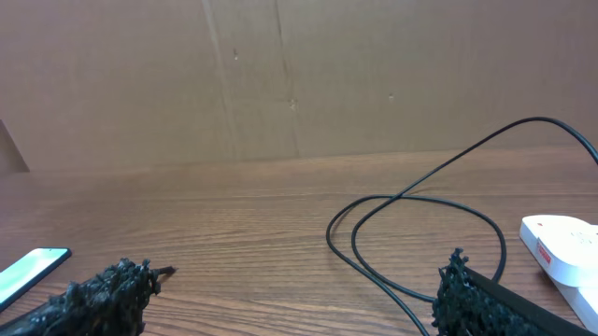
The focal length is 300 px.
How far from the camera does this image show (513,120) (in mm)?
527

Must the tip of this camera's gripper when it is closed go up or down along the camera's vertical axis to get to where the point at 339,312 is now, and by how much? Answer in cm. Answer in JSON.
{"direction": "down", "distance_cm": 10.7}

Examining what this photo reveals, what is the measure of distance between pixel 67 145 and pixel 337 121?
717 mm

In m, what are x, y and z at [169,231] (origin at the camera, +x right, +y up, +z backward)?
(-0.198, -0.102, -0.473)

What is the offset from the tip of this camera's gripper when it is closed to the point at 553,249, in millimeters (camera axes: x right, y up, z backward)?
(228, -39, -171)

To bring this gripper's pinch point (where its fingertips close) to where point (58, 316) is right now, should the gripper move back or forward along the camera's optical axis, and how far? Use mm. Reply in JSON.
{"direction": "back", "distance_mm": 35}

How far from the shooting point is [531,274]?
0.971 feet

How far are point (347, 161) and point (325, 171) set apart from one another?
0.053 m

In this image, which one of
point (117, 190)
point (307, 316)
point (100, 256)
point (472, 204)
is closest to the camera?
point (307, 316)

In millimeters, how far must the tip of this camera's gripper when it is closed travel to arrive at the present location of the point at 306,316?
230

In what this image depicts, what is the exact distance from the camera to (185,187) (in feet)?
2.019

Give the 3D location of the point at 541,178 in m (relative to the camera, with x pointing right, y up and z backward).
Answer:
(0.358, -0.018, -0.439)

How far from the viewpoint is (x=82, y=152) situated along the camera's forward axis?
2.614 feet

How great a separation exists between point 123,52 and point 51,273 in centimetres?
45.9

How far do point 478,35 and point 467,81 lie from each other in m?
0.073

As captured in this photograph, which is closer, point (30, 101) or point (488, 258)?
point (488, 258)

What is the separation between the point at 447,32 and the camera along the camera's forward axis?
49.7 cm

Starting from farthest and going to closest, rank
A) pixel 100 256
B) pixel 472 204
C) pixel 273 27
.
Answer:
1. pixel 273 27
2. pixel 100 256
3. pixel 472 204

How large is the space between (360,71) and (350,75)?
18 millimetres

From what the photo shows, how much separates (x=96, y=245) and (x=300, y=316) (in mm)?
362

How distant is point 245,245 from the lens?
411mm

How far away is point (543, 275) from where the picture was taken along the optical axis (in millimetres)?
293

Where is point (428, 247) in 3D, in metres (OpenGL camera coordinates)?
(0.154, -0.094, -0.352)

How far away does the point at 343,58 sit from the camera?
0.554 m

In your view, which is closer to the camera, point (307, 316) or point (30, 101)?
point (307, 316)

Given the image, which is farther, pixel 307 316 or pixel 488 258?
pixel 488 258

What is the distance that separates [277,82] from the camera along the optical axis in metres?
0.604
